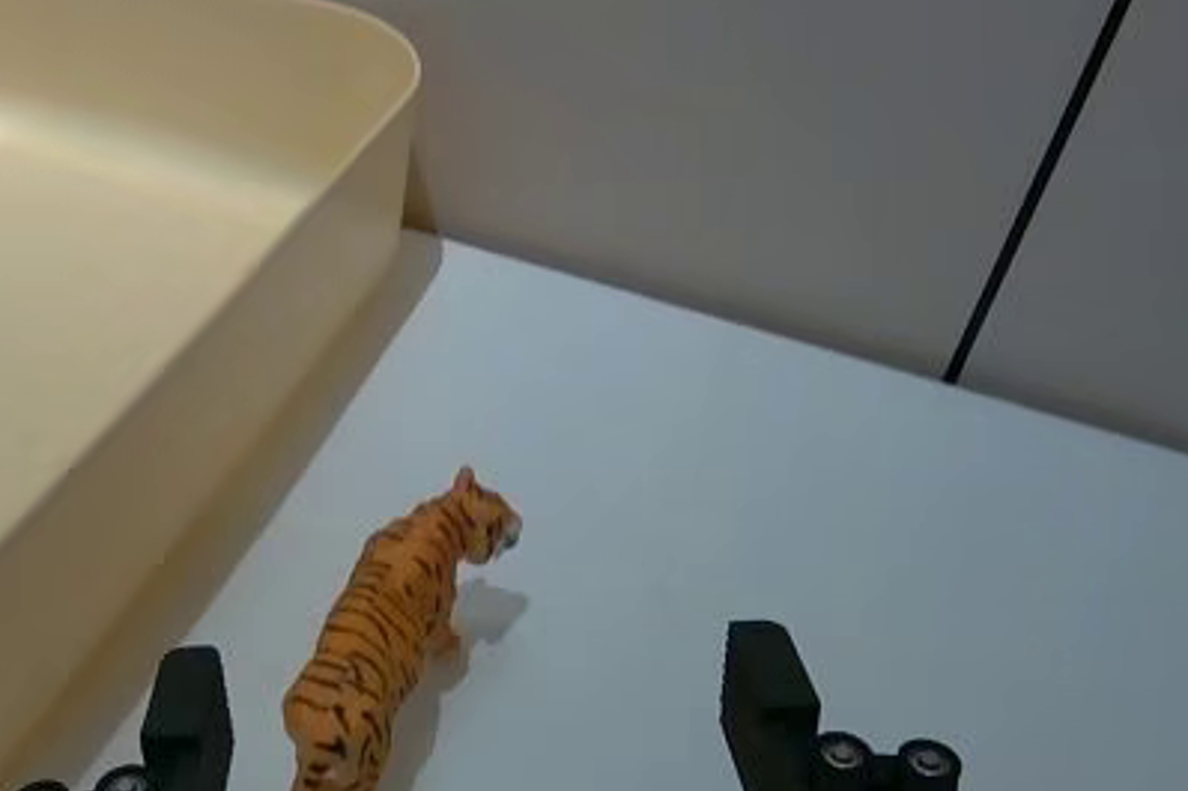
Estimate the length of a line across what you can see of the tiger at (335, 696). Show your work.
True size ≈ 2.4 cm
Edge pixels: (297, 676), (392, 726)
Size in the image = √((392 - 297)² + (726 - 676)²) = 107 px
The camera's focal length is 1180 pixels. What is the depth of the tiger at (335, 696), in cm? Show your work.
Depth = focal length · true size / size in the image = 1180 · 2.4 / 107 = 26.5 cm
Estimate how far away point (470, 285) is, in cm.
43.5
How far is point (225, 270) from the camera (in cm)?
43.2
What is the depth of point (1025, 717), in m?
0.317
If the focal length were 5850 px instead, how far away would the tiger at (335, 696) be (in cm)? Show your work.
Depth = focal length · true size / size in the image = 5850 · 2.4 / 107 = 131.2 cm
